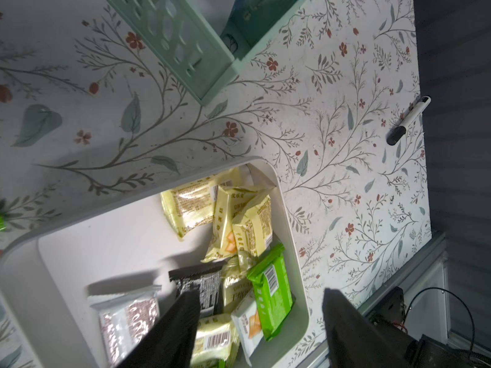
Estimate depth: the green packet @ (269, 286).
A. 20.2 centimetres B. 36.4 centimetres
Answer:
A. 20.2 centimetres
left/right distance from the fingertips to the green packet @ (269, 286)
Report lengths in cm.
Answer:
1.1 centimetres right
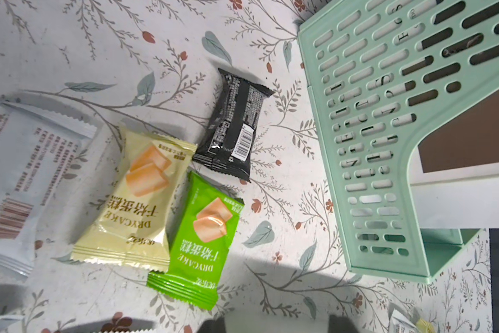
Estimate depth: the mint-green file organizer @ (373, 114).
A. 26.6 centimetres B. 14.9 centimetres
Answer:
A. 26.6 centimetres
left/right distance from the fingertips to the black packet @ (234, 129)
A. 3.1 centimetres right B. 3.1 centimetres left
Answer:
B. 3.1 centimetres left
